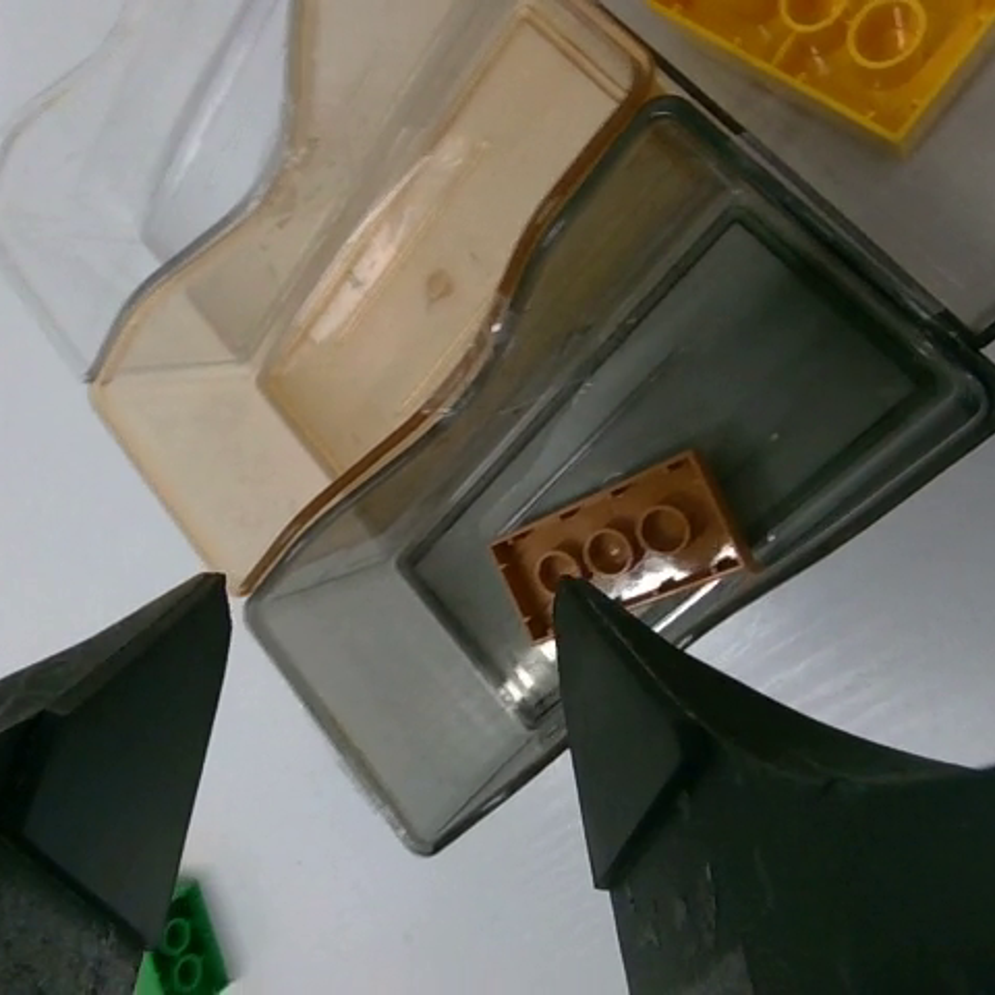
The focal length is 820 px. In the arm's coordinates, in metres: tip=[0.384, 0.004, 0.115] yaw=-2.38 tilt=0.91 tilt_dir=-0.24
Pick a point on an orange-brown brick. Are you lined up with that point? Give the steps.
Orange-brown brick: pixel (620, 556)
Spot straight below the gripper: (582, 526)
Gap right in the image ≈ 0.011 m
Gap up in the image ≈ -0.007 m
Image right, in the arm's axes = (cos(yaw), sin(yaw)) = (cos(-2.38), sin(-2.38)) = (-0.724, -0.690)
Image up, in the arm's axes = (-sin(yaw), cos(yaw)) = (0.690, -0.724)
Move = gap right · image right + gap up · image up = 0.011 · (-0.724, -0.690) + (-0.007) · (0.690, -0.724) = (-0.013, -0.003) m
Goal = tip + move = (0.384, 0.004) + (-0.013, -0.003) = (0.371, 0.001) m
Length of the move = √((-0.013)² + (-0.003)²) = 0.013 m
Lined up (within 0.02 m)? 0.013 < 0.02, so yes
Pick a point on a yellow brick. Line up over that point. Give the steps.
Yellow brick: pixel (838, 42)
Spot straight below the gripper: (582, 526)
Gap right in the image ≈ 0.058 m
Gap up in the image ≈ 0.107 m
Image right, in the arm's axes = (cos(yaw), sin(yaw)) = (cos(-2.38), sin(-2.38)) = (-0.724, -0.690)
Image up, in the arm's axes = (-sin(yaw), cos(yaw)) = (0.690, -0.724)
Move = gap right · image right + gap up · image up = 0.058 · (-0.724, -0.690) + 0.107 · (0.690, -0.724) = (0.032, -0.117) m
Goal = tip + move = (0.384, 0.004) + (0.032, -0.117) = (0.416, -0.113) m
Length of the move = √(0.032² + (-0.117)²) = 0.121 m
Lined up before the move (within 0.02 m)? 0.121 ≥ 0.02, so no
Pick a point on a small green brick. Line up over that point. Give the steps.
Small green brick: pixel (185, 950)
Spot straight below the gripper: (582, 526)
Gap right in the image ≈ -0.170 m
Gap up in the image ≈ -0.200 m
Image right, in the arm's axes = (cos(yaw), sin(yaw)) = (cos(-2.38), sin(-2.38)) = (-0.724, -0.690)
Image up, in the arm's axes = (-sin(yaw), cos(yaw)) = (0.690, -0.724)
Move = gap right · image right + gap up · image up = -0.170 · (-0.724, -0.690) + (-0.200) · (0.690, -0.724) = (-0.015, 0.262) m
Goal = tip + move = (0.384, 0.004) + (-0.015, 0.262) = (0.369, 0.266) m
Length of the move = √((-0.015)² + 0.262²) = 0.262 m
Lined up before the move (within 0.02 m)? 0.262 ≥ 0.02, so no
